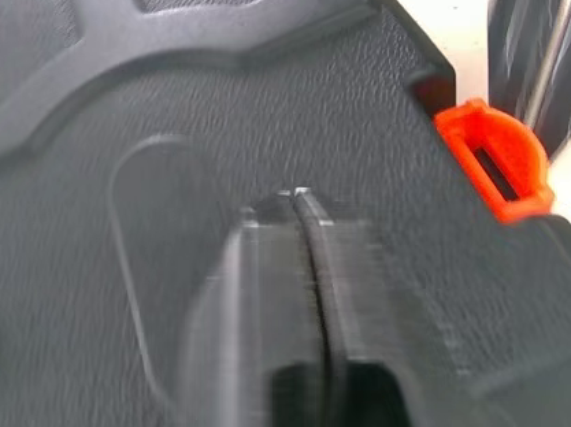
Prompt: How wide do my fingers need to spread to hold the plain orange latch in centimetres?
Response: 1.6 cm.

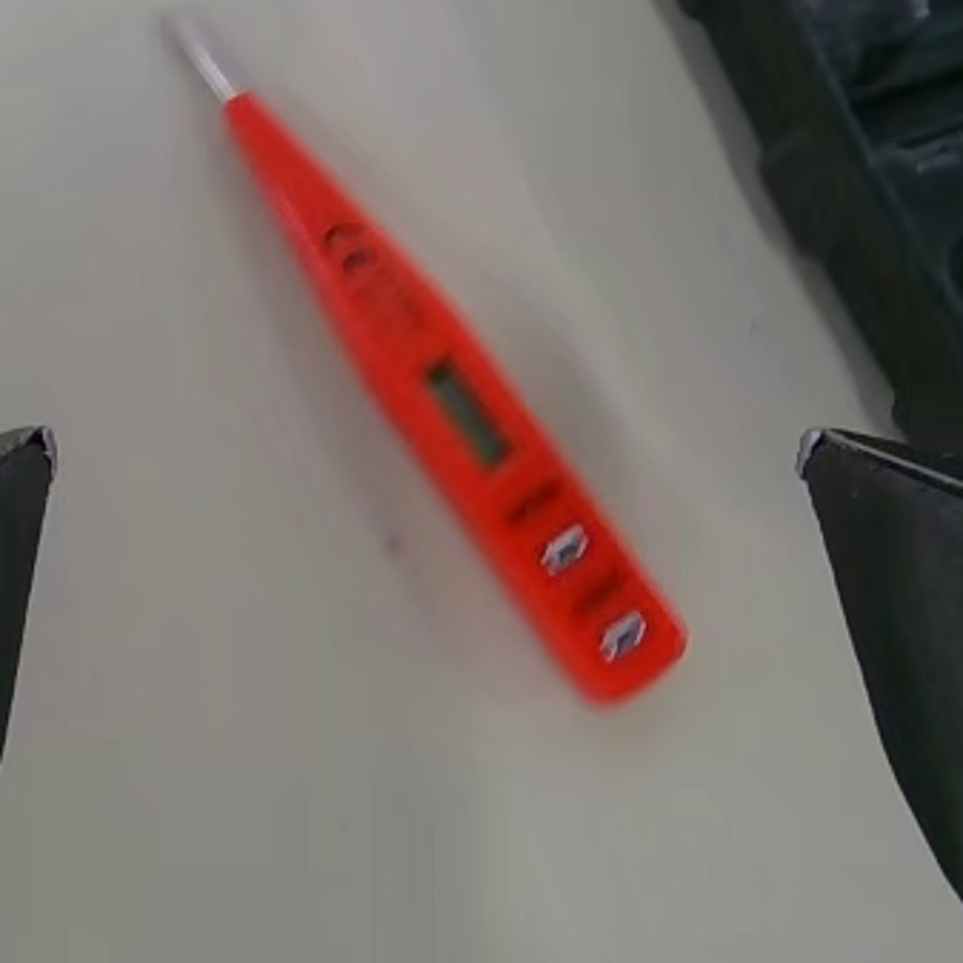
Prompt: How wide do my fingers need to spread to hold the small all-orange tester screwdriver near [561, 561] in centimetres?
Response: 1.6 cm.

